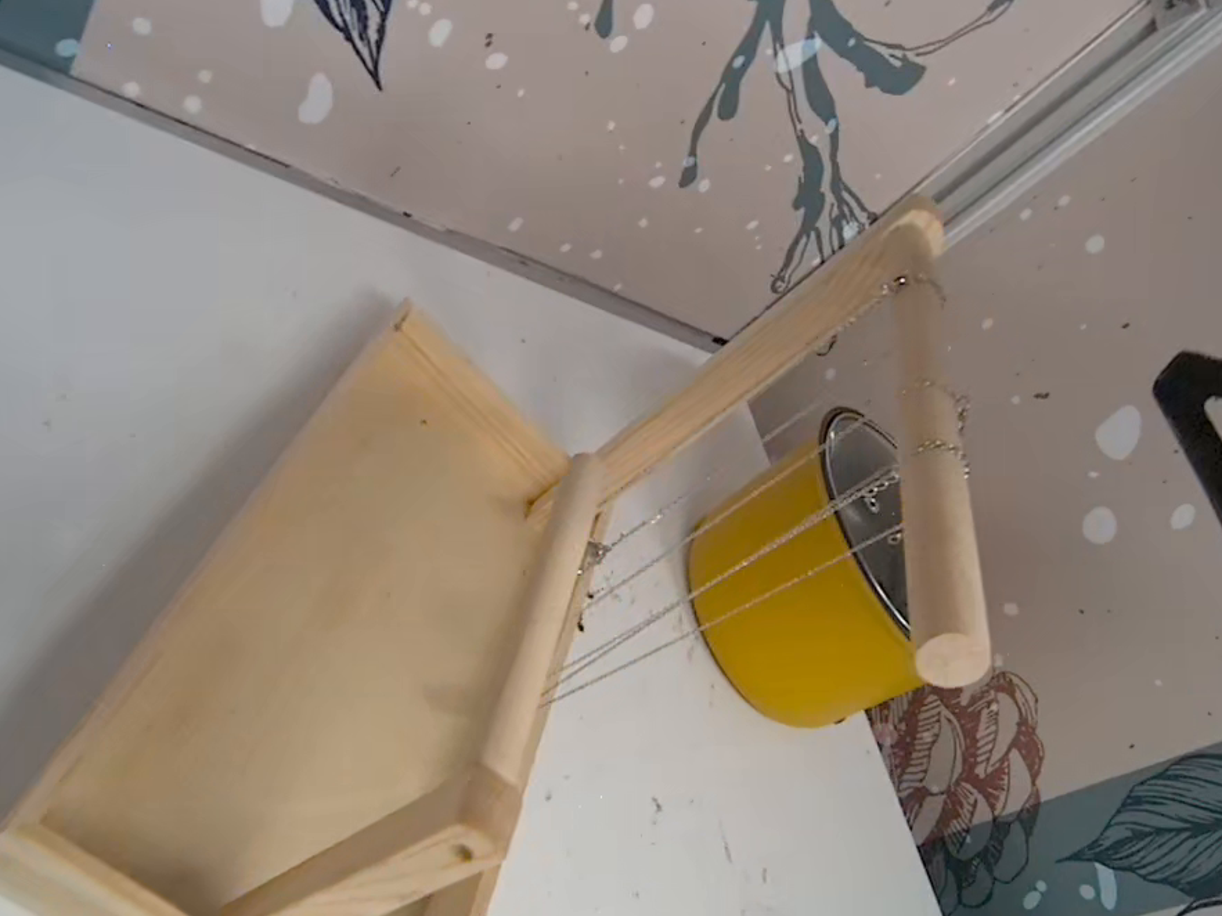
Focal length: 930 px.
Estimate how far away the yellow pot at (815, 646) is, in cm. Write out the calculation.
Actual size ≈ 15.8 cm
Edge pixels: (785, 458), (814, 725)
Size in pixels = √((814 - 785)² + (725 - 458)²) = 269 px
Depth = focal length × actual size / size in pixels = 930 × 15.8 / 269 = 54.6 cm
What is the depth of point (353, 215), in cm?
52.7
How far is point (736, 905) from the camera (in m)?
0.51
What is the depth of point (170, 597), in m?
0.35
